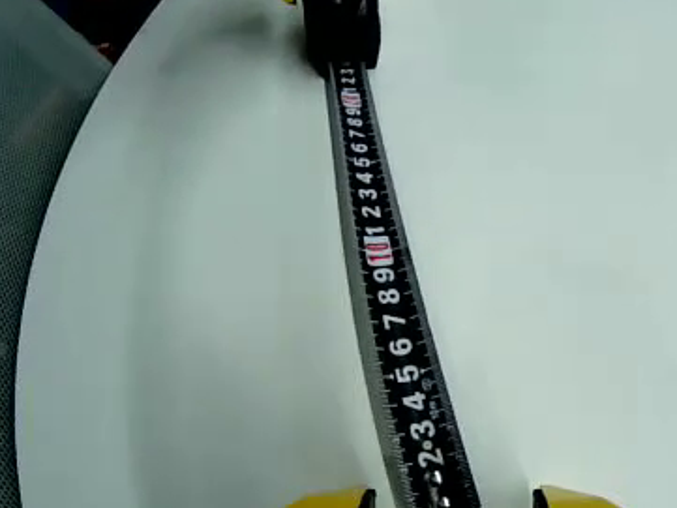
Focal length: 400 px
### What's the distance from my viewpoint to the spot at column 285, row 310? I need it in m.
about 0.165 meters

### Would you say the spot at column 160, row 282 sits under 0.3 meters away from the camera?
yes

